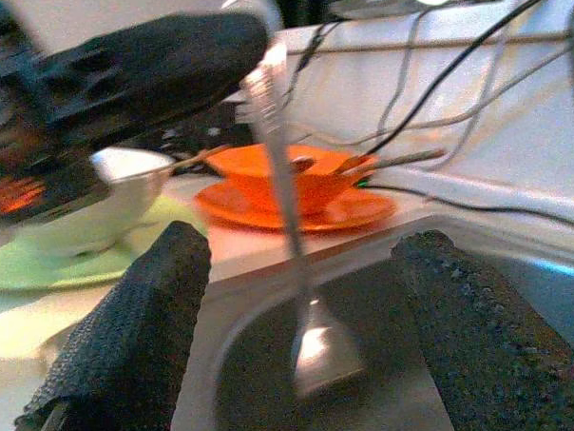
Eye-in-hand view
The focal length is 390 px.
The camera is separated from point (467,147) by 47.9 centimeters.
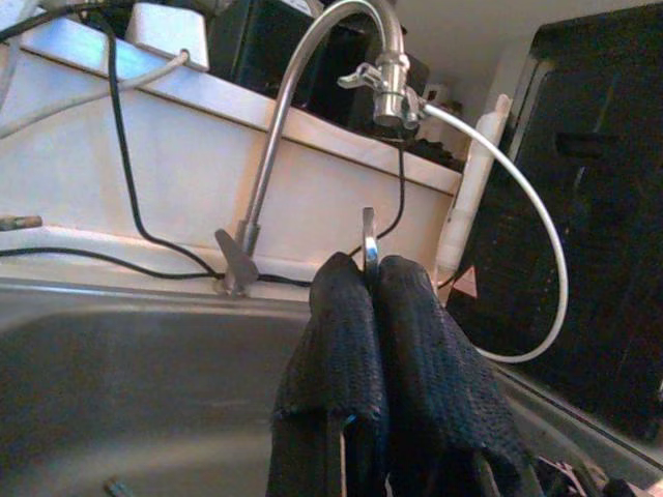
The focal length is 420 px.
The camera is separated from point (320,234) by 61.6 centimeters.
